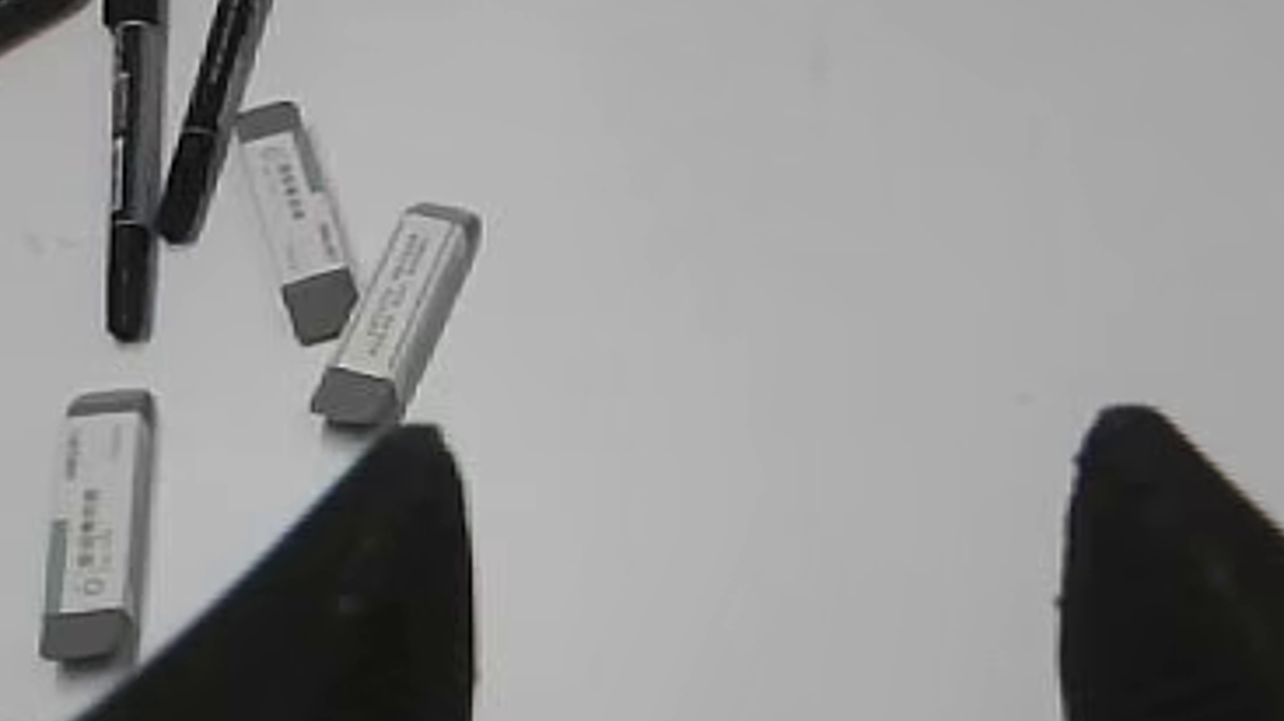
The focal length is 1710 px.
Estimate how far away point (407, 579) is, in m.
0.101
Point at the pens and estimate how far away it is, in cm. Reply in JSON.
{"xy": [232, 15], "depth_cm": 41.8}
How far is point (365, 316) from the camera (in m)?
0.365
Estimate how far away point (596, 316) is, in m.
0.378
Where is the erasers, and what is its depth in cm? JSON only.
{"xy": [397, 306], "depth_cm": 36.7}
